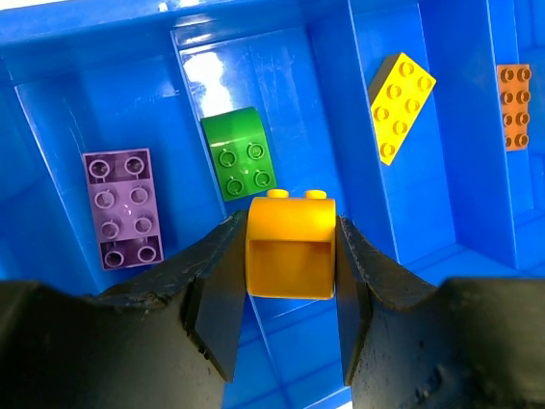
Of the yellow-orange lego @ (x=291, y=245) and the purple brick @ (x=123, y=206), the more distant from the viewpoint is the purple brick.
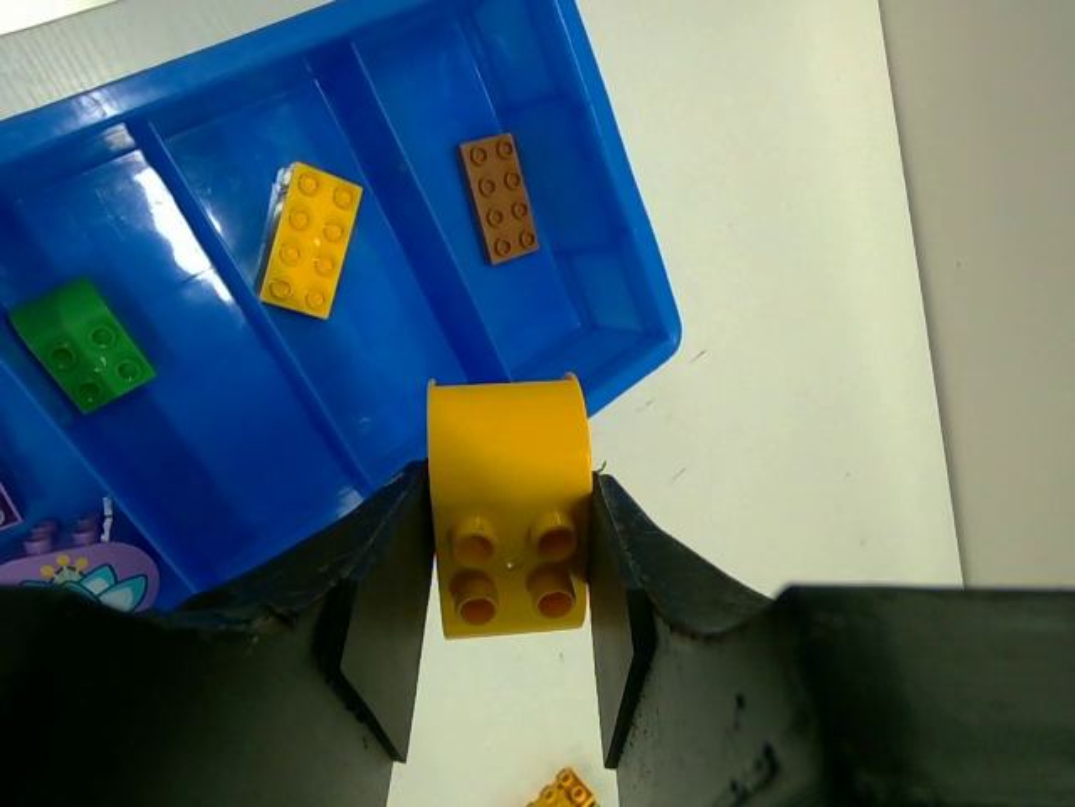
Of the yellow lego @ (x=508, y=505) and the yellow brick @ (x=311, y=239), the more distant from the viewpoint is the yellow brick.
